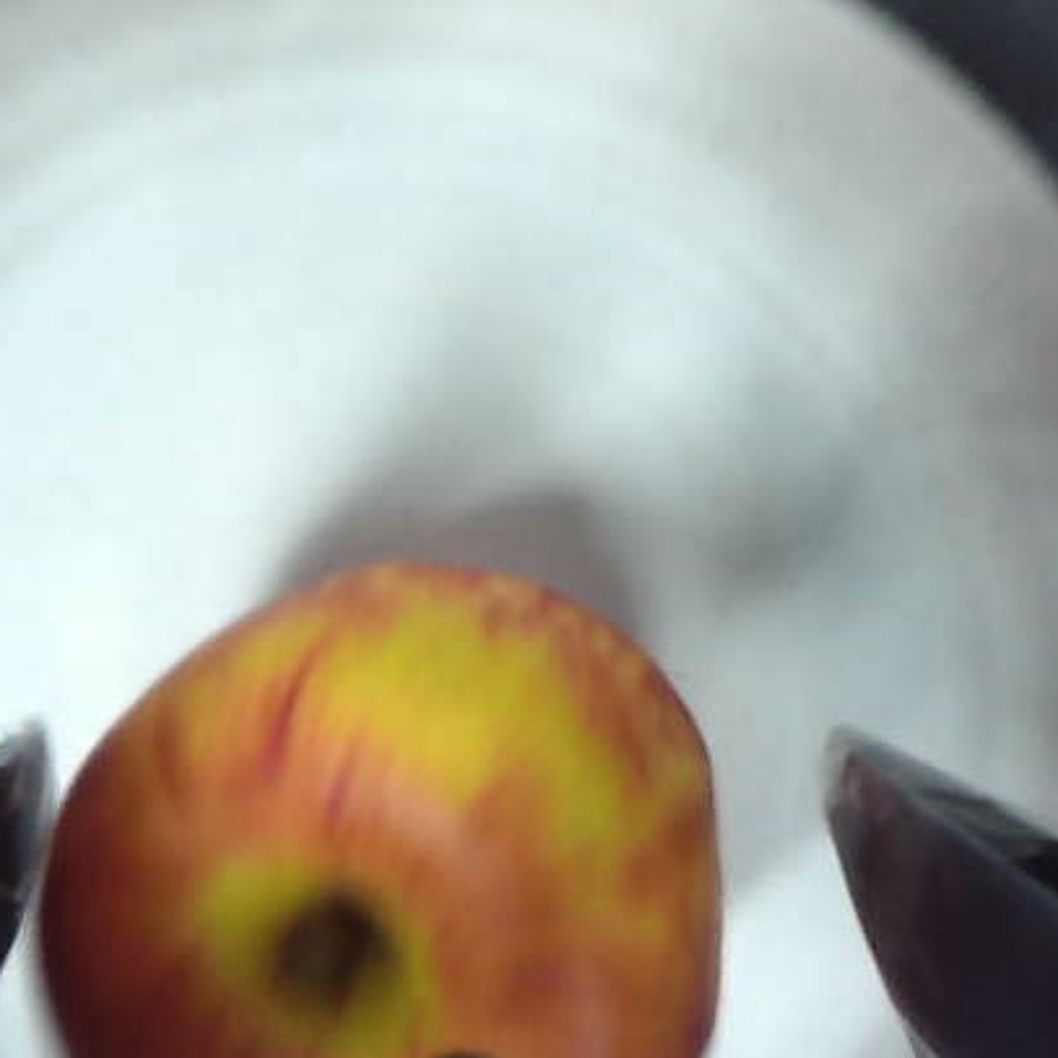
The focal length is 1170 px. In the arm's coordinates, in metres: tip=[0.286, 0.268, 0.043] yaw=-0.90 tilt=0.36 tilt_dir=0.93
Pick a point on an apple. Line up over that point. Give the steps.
Apple: at (401, 879)
Spot straight below the gripper: (443, 761)
Offset right in the picture: about -0.001 m
Offset up in the picture: about -0.003 m
Picture right, in the arm's axes = (cos(yaw), sin(yaw)) = (cos(-0.90), sin(-0.90)) = (0.622, -0.783)
Picture up, in the arm's axes = (-sin(yaw), cos(yaw)) = (0.783, 0.622)
Move = offset right * picture right + offset up * picture up = -0.001 * (0.622, -0.783) + (-0.003) * (0.783, 0.622) = (-0.003, -0.001) m
Goal = tip + move = (0.286, 0.268) + (-0.003, -0.001) = (0.283, 0.267) m
Length of the move = sqrt((-0.003)^2 + (-0.001)^2) = 0.003 m
Lined up to begin with (within 0.02 m)? 0.003 < 0.02, so yes
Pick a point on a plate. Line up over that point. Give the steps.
Plate: at (375, 227)
Spot straight below the gripper: (443, 761)
Offset right in the picture: about -0.013 m
Offset up in the picture: about 0.066 m
Picture right, in the arm's axes = (cos(yaw), sin(yaw)) = (cos(-0.90), sin(-0.90)) = (0.622, -0.783)
Picture up, in the arm's axes = (-sin(yaw), cos(yaw)) = (0.783, 0.622)
Move = offset right * picture right + offset up * picture up = -0.013 * (0.622, -0.783) + 0.066 * (0.783, 0.622) = (0.044, 0.051) m
Goal = tip + move = (0.286, 0.268) + (0.044, 0.051) = (0.330, 0.319) m
Length of the move = sqrt(0.044^2 + 0.051^2) = 0.067 m
Lined up to begin with (within 0.02 m)? 0.067 >= 0.02, so no
